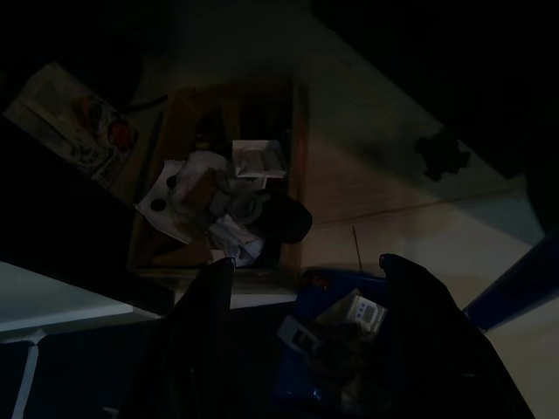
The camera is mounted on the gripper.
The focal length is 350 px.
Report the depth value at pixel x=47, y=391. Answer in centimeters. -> 82.0 centimeters.
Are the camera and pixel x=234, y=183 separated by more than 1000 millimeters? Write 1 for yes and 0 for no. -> 0
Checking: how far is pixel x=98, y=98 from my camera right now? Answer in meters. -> 0.976 meters.
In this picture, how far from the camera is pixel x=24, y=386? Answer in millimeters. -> 845 millimeters.
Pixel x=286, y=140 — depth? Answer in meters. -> 0.828 meters.
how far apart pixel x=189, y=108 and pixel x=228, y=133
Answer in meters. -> 0.150 meters.
